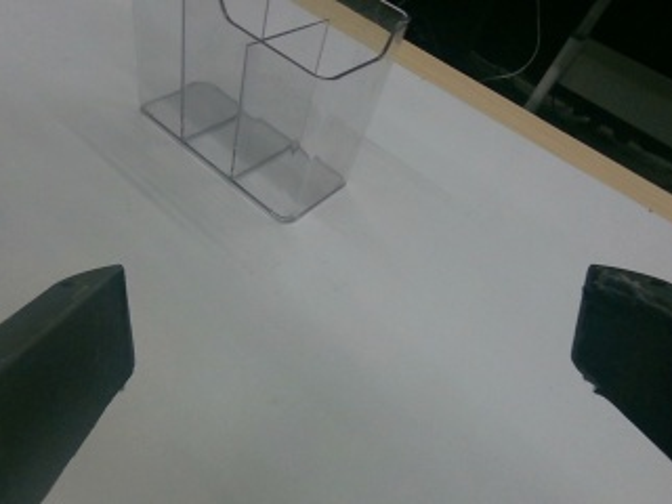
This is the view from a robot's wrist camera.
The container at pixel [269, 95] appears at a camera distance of 8 in.
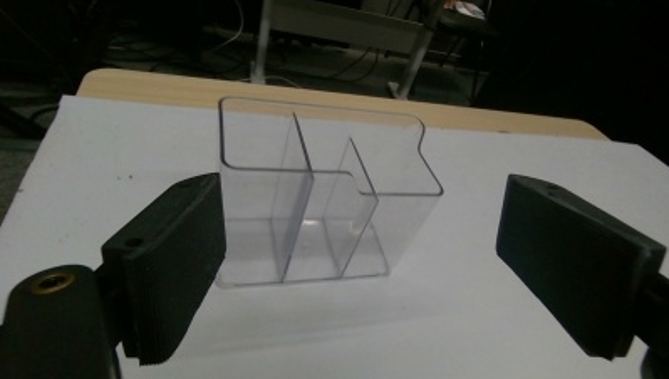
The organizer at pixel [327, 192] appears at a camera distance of 8 in.
